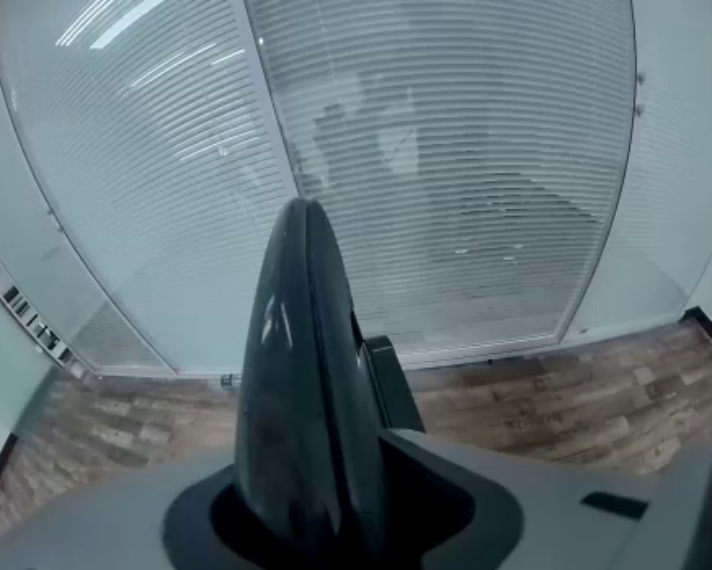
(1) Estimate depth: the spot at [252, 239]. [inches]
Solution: 30.8 in
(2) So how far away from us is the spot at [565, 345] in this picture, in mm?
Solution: 1051 mm
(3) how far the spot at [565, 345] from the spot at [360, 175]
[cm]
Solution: 129.0 cm
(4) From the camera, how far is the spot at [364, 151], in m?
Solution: 0.635 m
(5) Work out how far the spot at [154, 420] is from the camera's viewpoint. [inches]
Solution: 43.2 in
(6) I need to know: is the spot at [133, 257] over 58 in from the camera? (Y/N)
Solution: N
